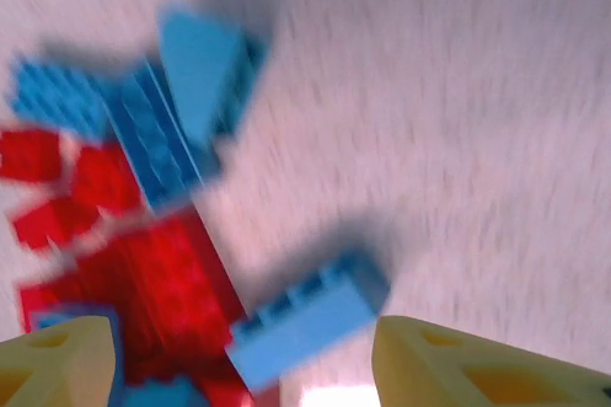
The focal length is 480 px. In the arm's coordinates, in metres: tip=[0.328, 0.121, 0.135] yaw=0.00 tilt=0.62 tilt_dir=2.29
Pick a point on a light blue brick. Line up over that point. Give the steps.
Light blue brick: pixel (307, 322)
Where the gripper would land: (365, 241)
Error right in the image ~ -0.016 m
Error up in the image ~ -0.027 m
Image right, in the arm's axes = (cos(yaw), sin(yaw)) = (cos(0.00), sin(0.00)) = (1.000, 0.000)
Image up, in the arm's axes = (-sin(yaw), cos(yaw)) = (0.000, 1.000)
Move = error right * image right + error up * image up = -0.016 * (1.000, 0.000) + (-0.027) * (0.000, 1.000) = (-0.016, -0.027) m
New position = tip + move = (0.328, 0.121) + (-0.016, -0.027) = (0.312, 0.094) m
Length of the move = sqrt((-0.016)**2 + (-0.027)**2) = 0.031 m
Lined up before moving (within 0.02 m)? 0.031 >= 0.02, so no
